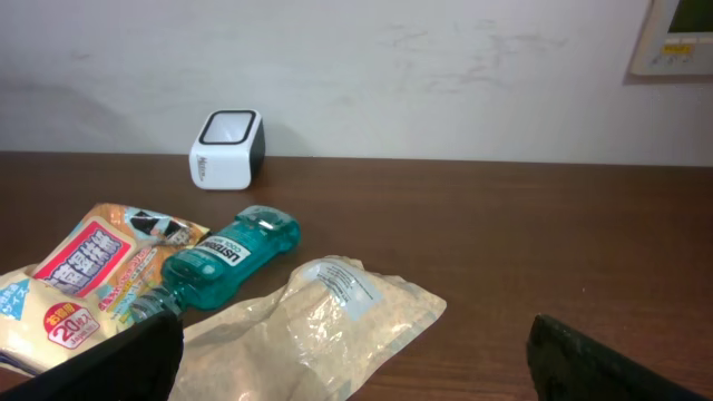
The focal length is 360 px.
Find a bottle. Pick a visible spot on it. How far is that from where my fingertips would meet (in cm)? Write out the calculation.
Where the fingertips would meet: at (352, 331), depth ≈ 9.5 cm
Bottle: at (206, 271), depth ≈ 32.3 cm
Forward = object depth - fingertip depth = 32.3 - 9.5 = 22.8 cm
Right of the fingertips ≈ -13.1 cm
Down from the fingertips ≈ 3.0 cm
Total distance = √(forward² + right² + down²) = √(22.8² + (-13.1)² + 3.0²) = 26.5 cm
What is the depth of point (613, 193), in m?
0.502
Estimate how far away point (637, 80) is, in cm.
51.8
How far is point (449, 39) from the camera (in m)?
0.520
